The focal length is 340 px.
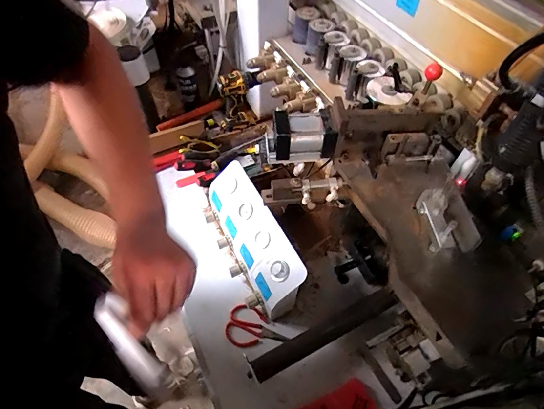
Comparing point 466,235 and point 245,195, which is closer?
point 466,235

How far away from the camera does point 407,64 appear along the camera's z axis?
31.06 inches

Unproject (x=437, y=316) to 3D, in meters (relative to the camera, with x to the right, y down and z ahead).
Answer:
(0.255, 0.172, 0.520)

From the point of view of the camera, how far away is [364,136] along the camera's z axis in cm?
69.3

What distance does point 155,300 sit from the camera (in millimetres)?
350

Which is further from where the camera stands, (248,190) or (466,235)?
(248,190)

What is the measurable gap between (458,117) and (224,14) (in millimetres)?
771

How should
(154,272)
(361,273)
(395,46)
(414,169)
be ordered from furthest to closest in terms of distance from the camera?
(361,273) → (395,46) → (414,169) → (154,272)

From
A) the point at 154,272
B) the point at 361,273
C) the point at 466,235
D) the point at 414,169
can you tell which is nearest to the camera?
the point at 154,272

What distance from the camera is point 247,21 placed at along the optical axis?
3.377ft

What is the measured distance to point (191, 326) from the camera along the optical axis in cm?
81.1

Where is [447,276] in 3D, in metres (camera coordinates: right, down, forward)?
(0.292, 0.120, 0.561)

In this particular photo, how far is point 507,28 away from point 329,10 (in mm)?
518

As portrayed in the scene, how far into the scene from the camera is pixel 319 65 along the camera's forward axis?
922 millimetres

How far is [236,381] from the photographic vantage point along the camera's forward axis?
74.8 cm

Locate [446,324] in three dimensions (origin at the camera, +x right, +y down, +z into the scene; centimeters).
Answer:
(26.4, 18.2, 51.1)

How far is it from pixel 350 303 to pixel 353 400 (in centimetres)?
21.1

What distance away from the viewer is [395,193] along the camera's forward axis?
659mm

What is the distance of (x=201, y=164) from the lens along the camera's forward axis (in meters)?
1.005

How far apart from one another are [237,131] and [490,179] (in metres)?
0.763

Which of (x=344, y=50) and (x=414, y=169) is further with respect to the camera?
(x=344, y=50)

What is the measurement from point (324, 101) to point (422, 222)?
1.237ft

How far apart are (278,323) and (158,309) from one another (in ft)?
1.722
